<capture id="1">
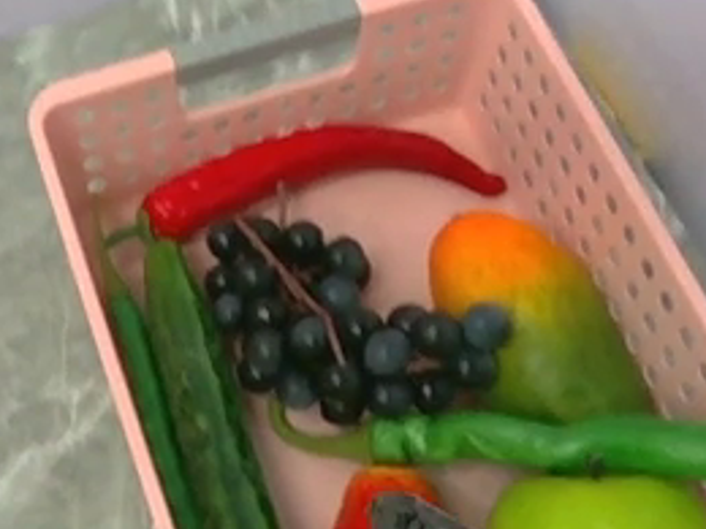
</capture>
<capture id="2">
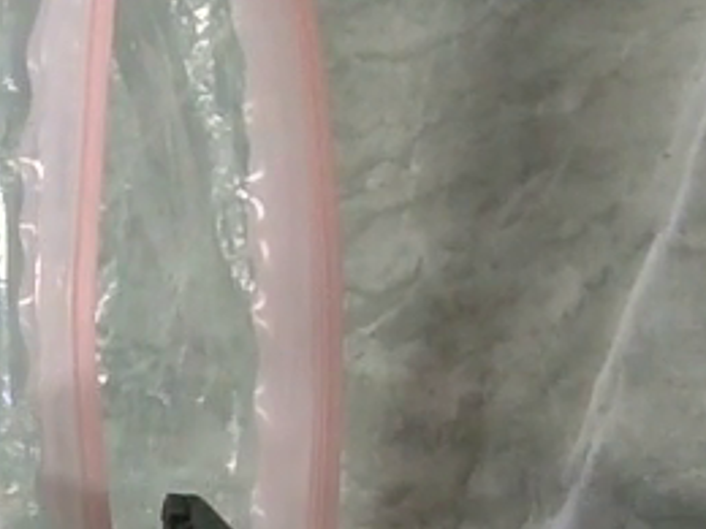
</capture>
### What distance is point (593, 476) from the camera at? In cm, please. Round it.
~17 centimeters

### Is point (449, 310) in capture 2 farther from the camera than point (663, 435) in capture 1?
Nope

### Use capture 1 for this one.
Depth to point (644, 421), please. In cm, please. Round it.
~44 centimeters

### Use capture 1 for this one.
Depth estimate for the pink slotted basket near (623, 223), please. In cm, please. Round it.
~49 centimeters

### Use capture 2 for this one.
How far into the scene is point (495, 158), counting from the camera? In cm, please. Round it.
~18 centimeters

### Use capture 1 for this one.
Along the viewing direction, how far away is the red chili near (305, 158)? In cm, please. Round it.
~54 centimeters

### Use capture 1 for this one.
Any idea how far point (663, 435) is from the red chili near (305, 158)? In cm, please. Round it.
~20 centimeters

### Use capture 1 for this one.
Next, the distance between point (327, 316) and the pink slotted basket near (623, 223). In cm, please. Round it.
~11 centimeters

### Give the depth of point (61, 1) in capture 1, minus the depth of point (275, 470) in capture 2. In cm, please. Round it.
40 centimeters

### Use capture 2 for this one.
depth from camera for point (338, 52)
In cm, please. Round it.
~20 centimeters

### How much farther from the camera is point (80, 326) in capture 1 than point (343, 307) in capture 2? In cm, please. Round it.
33 centimeters

